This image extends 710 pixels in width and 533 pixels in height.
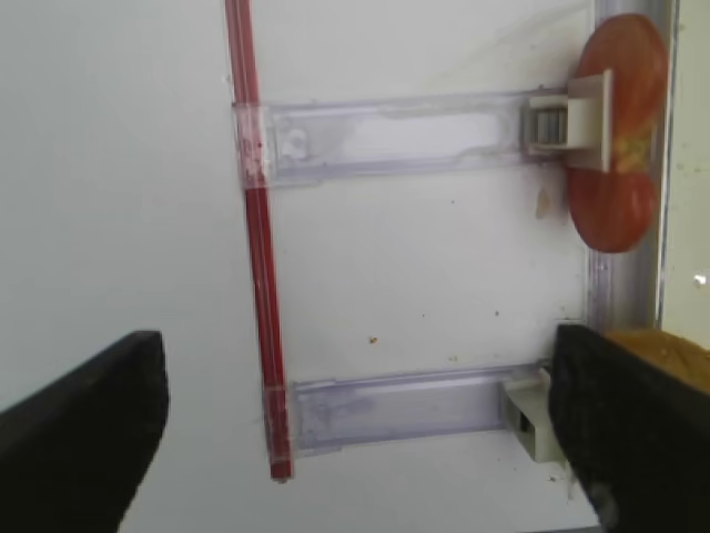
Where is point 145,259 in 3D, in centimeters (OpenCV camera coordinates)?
(-10.0, 0.9, 25.9)

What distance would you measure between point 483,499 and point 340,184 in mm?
187

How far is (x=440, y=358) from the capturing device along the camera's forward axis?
27.9cm

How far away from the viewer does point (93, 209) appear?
252 mm

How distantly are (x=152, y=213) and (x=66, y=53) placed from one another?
77 millimetres

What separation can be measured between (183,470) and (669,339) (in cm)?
24.0

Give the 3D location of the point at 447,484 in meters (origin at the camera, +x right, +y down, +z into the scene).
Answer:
(0.049, 0.131, 0.294)

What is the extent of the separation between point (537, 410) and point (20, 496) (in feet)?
0.74

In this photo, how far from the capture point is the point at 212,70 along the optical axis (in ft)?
0.80

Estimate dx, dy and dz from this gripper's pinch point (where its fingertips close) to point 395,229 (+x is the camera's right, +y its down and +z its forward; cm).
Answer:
(1.8, -3.3, 14.3)

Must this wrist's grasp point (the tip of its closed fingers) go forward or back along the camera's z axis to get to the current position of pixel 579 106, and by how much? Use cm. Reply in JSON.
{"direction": "forward", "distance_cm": 9.1}

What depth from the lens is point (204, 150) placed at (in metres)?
0.25

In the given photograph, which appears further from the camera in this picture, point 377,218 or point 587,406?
point 377,218

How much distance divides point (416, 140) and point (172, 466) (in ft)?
0.68

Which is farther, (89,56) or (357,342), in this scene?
(357,342)

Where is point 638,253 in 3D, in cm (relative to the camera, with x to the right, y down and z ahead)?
(14.0, 0.6, 27.2)

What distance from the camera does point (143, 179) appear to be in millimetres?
251

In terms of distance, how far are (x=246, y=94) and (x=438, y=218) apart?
0.349 ft

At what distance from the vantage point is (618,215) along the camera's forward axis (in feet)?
0.71

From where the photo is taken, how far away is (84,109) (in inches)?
9.55

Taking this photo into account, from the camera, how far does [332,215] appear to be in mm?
260

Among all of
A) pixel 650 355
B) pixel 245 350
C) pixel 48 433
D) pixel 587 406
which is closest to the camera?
pixel 48 433

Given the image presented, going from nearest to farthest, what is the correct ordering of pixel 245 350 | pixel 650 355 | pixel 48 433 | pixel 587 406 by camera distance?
pixel 48 433 < pixel 587 406 < pixel 650 355 < pixel 245 350

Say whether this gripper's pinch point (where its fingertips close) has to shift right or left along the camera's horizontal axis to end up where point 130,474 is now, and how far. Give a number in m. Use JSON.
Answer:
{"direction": "left", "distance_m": 0.044}

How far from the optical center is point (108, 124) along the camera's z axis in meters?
0.24

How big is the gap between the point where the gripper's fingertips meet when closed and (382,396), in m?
0.17

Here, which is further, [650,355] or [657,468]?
[650,355]
